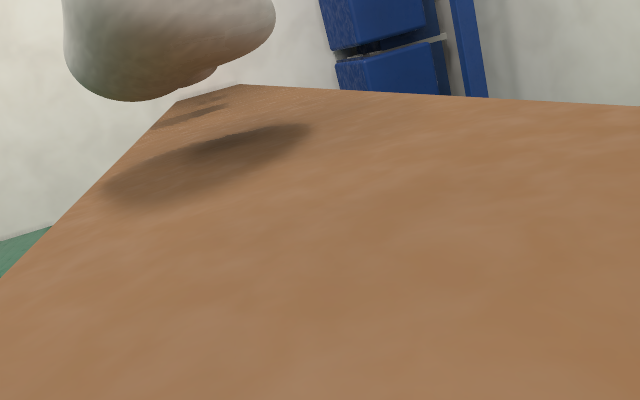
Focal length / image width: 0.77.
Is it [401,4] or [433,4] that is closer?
[401,4]

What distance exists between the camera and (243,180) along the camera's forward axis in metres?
0.53

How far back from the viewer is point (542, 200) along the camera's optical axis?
275 millimetres

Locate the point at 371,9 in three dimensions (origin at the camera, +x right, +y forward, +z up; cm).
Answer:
(36.3, 349.7, 134.4)

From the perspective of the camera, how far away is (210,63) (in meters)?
0.65

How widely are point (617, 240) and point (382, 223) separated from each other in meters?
0.13

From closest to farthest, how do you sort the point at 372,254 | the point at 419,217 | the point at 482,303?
the point at 482,303
the point at 372,254
the point at 419,217

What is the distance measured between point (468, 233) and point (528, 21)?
3.17 meters

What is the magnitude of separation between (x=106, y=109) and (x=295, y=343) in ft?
13.73

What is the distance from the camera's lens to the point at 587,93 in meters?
2.71

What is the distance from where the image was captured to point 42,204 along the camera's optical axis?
13.117 feet

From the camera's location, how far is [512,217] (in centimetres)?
26.4

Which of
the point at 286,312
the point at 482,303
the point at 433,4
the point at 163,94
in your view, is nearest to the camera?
the point at 482,303

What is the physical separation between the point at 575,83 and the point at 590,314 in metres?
3.01

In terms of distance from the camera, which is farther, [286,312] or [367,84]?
[367,84]

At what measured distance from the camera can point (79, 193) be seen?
4.04 meters

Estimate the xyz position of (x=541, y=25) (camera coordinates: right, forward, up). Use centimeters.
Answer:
(129.2, 289.3, 101.8)

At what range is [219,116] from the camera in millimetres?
1423

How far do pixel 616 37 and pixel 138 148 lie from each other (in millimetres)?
2357

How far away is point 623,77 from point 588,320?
276.2 cm

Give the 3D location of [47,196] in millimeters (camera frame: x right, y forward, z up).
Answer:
(-2195, 3993, 28)

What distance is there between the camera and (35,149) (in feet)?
12.78

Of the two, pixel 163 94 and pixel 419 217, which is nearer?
pixel 419 217
